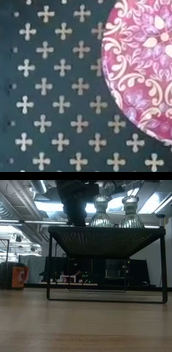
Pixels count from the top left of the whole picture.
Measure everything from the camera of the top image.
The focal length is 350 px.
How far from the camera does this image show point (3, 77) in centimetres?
16.6

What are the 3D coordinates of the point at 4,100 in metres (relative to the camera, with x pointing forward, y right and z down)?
(0.164, -0.034, 0.006)

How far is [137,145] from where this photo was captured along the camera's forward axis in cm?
14.6

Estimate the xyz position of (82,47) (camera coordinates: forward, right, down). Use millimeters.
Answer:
(158, -1, -17)

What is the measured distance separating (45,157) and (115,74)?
6.1 cm

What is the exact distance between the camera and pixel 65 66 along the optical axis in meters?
0.159

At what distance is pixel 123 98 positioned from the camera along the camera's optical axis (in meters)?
0.111

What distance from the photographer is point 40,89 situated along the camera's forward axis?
0.526 feet

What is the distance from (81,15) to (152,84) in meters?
0.063

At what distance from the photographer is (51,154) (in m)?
0.155

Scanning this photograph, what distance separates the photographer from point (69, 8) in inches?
6.36

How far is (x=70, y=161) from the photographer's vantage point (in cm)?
15.3

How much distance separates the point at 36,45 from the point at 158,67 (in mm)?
70

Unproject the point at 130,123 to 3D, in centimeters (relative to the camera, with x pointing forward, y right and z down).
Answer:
(14.8, 1.9, 1.6)

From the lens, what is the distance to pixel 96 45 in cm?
15.6
